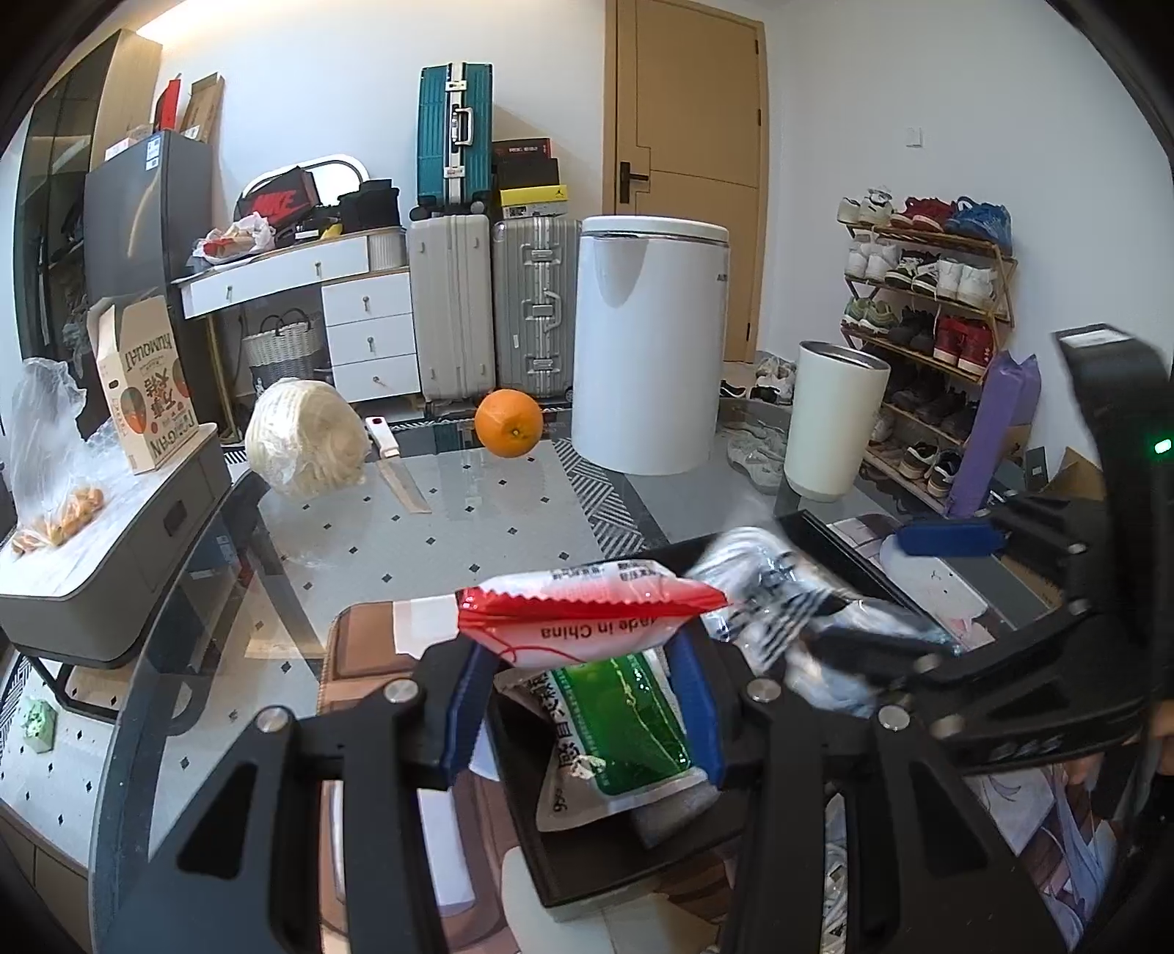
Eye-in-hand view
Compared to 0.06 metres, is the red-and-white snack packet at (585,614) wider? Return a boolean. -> False
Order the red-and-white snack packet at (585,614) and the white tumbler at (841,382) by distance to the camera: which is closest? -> red-and-white snack packet
